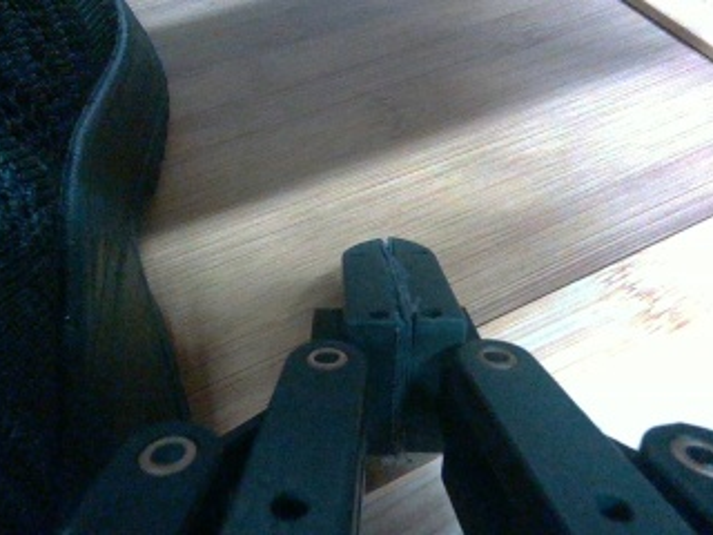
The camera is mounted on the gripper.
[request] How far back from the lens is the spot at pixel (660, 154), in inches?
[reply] Looks like 5.6 inches.
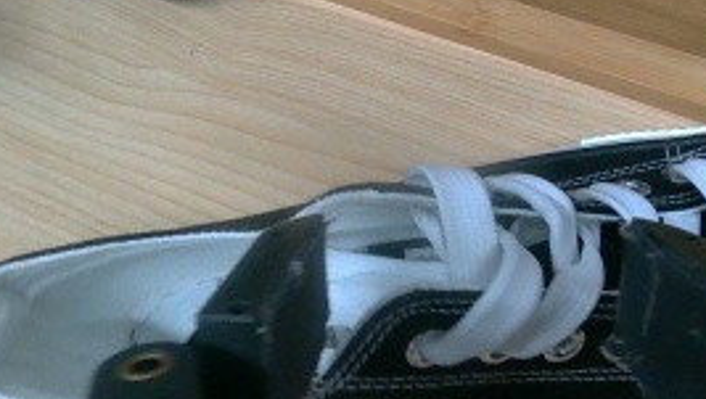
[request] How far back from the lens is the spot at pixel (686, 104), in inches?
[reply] Looks like 7.8 inches.
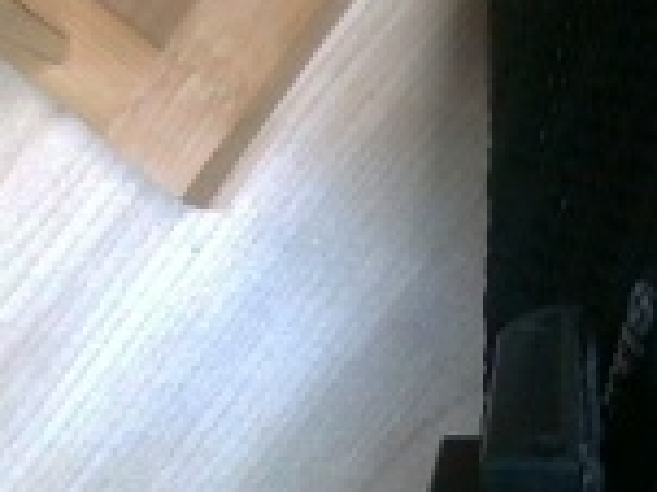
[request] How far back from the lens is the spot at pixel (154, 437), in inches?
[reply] Looks like 7.9 inches.
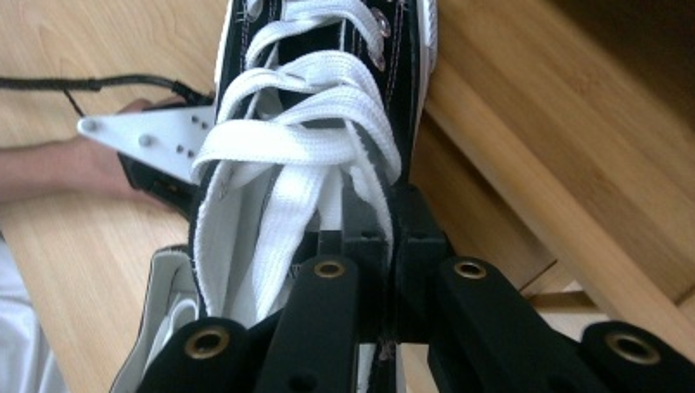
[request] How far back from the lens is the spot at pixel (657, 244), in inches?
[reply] Looks like 6.3 inches.
